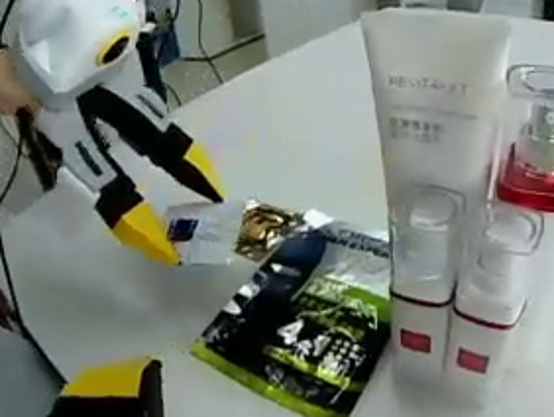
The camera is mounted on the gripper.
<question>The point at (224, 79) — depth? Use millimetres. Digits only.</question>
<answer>3066</answer>
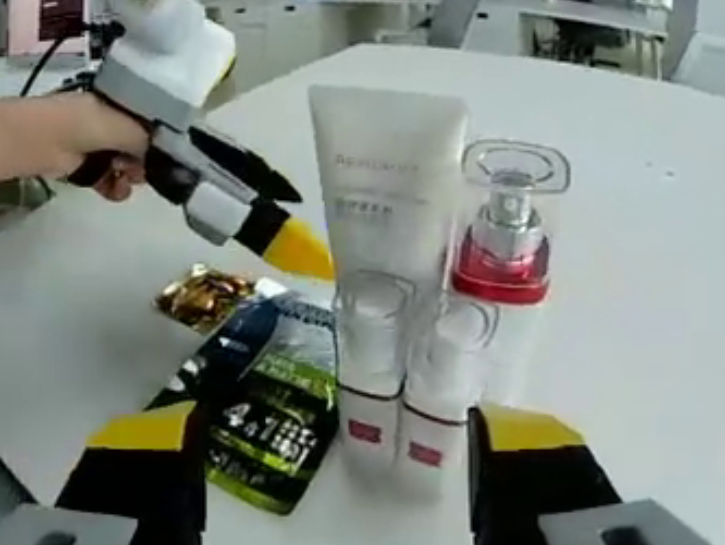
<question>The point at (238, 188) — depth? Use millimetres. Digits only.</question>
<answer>261</answer>
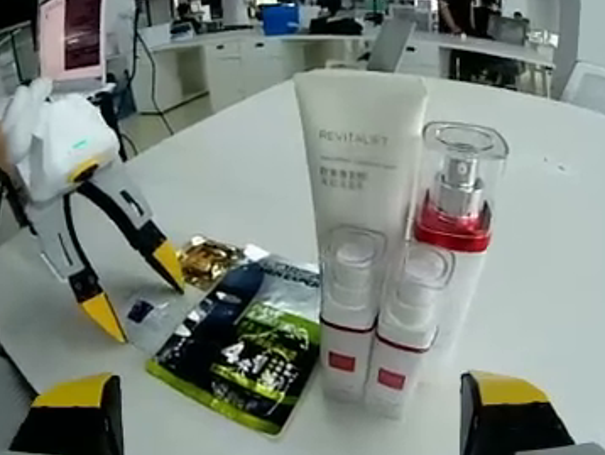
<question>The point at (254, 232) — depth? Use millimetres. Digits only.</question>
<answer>380</answer>
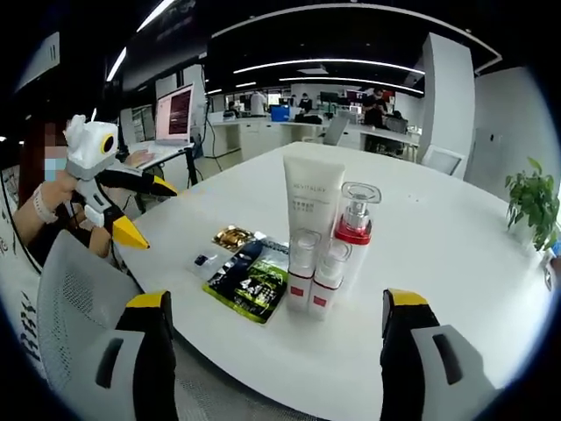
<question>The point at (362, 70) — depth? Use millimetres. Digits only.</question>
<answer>4006</answer>
